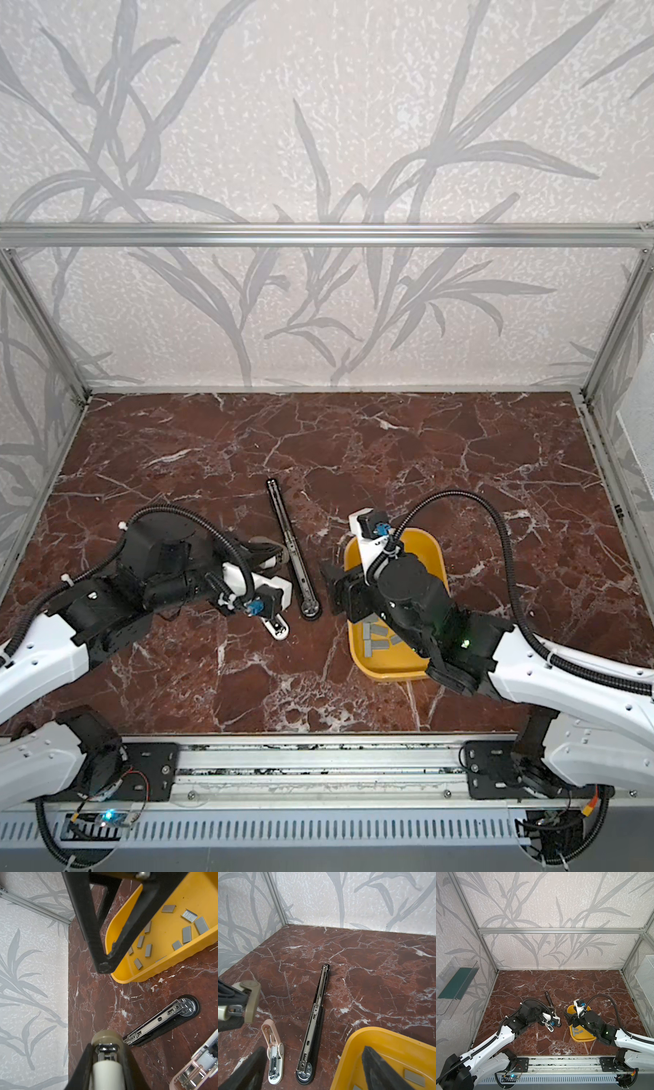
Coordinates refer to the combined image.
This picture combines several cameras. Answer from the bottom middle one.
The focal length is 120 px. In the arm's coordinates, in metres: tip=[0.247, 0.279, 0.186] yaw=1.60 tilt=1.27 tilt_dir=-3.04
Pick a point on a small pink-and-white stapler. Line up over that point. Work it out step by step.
Small pink-and-white stapler: at (275, 1060)
Going straight down, the gripper lands at: (331, 1080)
Offset right in the image ≈ -0.116 m
Offset up in the image ≈ 0.042 m
Image right, in the arm's axes = (cos(yaw), sin(yaw)) = (cos(1.60), sin(1.60)) = (-0.029, 1.000)
Image up, in the arm's axes = (-sin(yaw), cos(yaw)) = (-1.000, -0.029)
Move = offset right × image right + offset up × image up = -0.116 × (-0.029, 1.000) + 0.042 × (-1.000, -0.029) = (-0.039, -0.117) m
New position = tip + move = (0.247, 0.279) + (-0.039, -0.117) = (0.208, 0.162) m
Length of the move = √((-0.039)² + (-0.117)²) = 0.123 m
Lined up to begin with (within 0.02 m)? 0.123 ≥ 0.02, so no
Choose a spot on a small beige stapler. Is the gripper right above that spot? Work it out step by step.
Small beige stapler: at (251, 1000)
Going straight down, the gripper lands at: (331, 1080)
Offset right in the image ≈ -0.067 m
Offset up in the image ≈ 0.053 m
Image right, in the arm's axes = (cos(yaw), sin(yaw)) = (cos(1.60), sin(1.60)) = (-0.029, 1.000)
Image up, in the arm's axes = (-sin(yaw), cos(yaw)) = (-1.000, -0.029)
Move = offset right × image right + offset up × image up = -0.067 × (-0.029, 1.000) + 0.053 × (-1.000, -0.029) = (-0.051, -0.069) m
New position = tip + move = (0.247, 0.279) + (-0.051, -0.069) = (0.196, 0.210) m
Length of the move = √((-0.051)² + (-0.069)²) = 0.086 m
Lined up (within 0.02 m)? 0.086 ≥ 0.02, so no
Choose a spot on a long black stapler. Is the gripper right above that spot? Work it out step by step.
Long black stapler: at (318, 1007)
Going straight down, the gripper lands at: (331, 1080)
Offset right in the image ≈ -0.018 m
Offset up in the image ≈ 0.135 m
Image right, in the arm's axes = (cos(yaw), sin(yaw)) = (cos(1.60), sin(1.60)) = (-0.029, 1.000)
Image up, in the arm's axes = (-sin(yaw), cos(yaw)) = (-1.000, -0.029)
Move = offset right × image right + offset up × image up = -0.018 × (-0.029, 1.000) + 0.135 × (-1.000, -0.029) = (-0.134, -0.022) m
New position = tip + move = (0.247, 0.279) + (-0.134, -0.022) = (0.113, 0.257) m
Length of the move = √((-0.134)² + (-0.022)²) = 0.136 m
Lined up (within 0.02 m)? 0.136 ≥ 0.02, so no
